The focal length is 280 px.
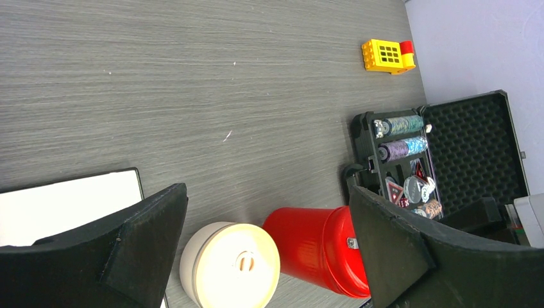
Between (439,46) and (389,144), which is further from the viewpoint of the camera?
(439,46)

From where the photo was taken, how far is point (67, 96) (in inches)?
12.56

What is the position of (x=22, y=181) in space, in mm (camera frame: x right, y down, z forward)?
(-261, 27, 287)

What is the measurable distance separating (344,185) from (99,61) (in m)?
0.461

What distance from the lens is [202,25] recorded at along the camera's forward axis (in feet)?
1.412

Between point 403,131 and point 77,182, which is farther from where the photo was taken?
point 403,131

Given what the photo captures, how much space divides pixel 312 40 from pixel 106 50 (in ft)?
1.255

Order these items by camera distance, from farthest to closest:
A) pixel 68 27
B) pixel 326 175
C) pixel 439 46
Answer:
pixel 439 46, pixel 326 175, pixel 68 27

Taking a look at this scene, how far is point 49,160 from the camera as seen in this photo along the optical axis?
0.991 feet

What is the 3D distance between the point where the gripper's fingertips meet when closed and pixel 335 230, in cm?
20.0

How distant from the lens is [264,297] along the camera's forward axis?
351 mm

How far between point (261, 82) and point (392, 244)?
42.1cm

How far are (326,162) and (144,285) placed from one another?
473 millimetres

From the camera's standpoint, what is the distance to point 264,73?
487 mm

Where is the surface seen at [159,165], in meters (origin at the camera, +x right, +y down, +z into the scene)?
(-0.149, 0.013, 0.367)

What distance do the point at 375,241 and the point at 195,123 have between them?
340mm

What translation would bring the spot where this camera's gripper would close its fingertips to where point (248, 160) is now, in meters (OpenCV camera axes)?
(-0.035, -0.010, 0.297)

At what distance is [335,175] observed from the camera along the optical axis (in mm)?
557

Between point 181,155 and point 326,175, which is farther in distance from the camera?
point 326,175

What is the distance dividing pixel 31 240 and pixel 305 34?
1.759 feet

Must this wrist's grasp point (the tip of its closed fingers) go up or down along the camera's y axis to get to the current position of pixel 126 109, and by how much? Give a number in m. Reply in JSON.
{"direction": "up", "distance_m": 0.077}

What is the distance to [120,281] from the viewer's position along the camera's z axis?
3.32 inches

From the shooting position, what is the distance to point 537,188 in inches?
26.91

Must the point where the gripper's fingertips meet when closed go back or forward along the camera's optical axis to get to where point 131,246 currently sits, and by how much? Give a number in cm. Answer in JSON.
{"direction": "back", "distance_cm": 5.9}

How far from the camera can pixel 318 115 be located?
550 mm

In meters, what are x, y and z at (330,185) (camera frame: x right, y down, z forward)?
(0.114, 0.059, 0.543)

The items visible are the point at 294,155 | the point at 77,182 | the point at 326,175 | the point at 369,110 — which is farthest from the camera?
the point at 369,110
